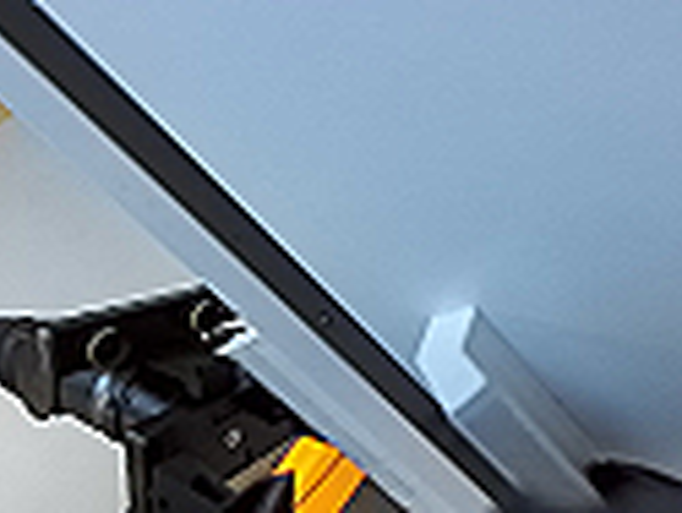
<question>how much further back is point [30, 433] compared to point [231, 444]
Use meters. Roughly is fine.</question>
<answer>1.6 metres.</answer>
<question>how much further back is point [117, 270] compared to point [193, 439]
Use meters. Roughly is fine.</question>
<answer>1.8 metres.</answer>
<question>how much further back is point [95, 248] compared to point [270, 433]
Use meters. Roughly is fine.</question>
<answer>1.7 metres.</answer>
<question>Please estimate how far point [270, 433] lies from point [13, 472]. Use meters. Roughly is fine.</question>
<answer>2.0 metres.</answer>
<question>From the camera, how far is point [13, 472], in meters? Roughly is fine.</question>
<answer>1.8 metres.</answer>
